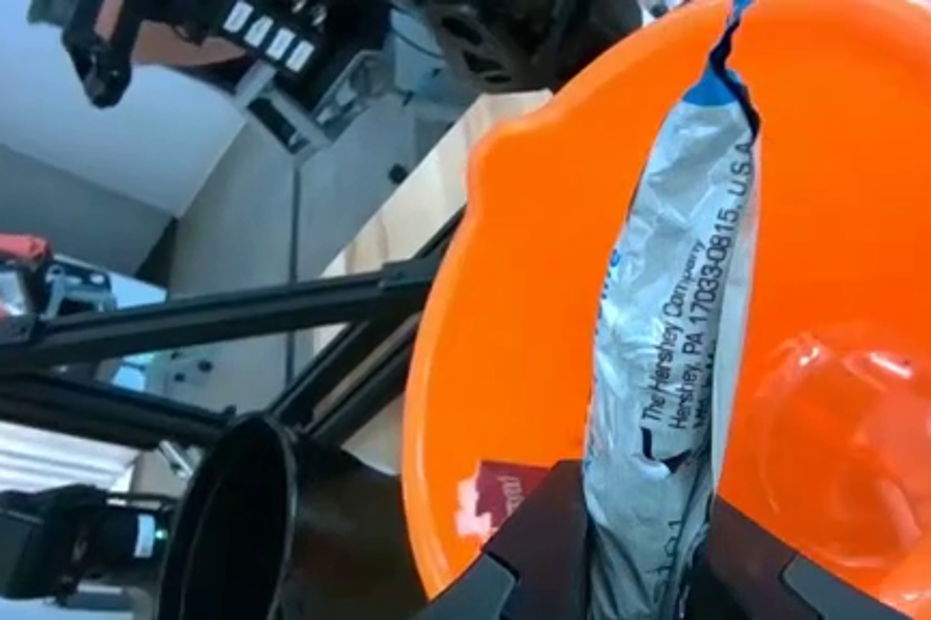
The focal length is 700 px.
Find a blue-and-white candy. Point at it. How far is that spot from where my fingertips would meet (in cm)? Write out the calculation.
Where the fingertips would meet: pixel (635, 504), depth ≈ 10.9 cm
Blue-and-white candy: pixel (671, 356), depth ≈ 7.5 cm
Forward = object depth − fingertip depth = 7.5 − 10.9 = -3.4 cm
Right of the fingertips ≈ 0.1 cm
Down from the fingertips ≈ -2.2 cm
Total distance = √(forward² + right² + down²) = √((-3.4)² + 0.1² + (-2.2)²) = 4.1 cm
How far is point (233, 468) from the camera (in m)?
0.38
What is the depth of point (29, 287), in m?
3.22
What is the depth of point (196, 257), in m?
4.36
